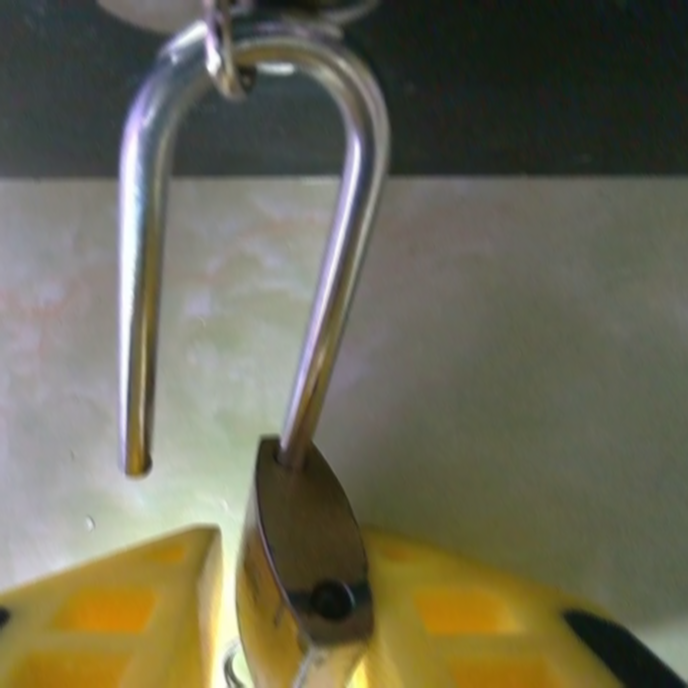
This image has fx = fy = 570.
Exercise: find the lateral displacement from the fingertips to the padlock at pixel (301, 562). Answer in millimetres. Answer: Right: 3 millimetres
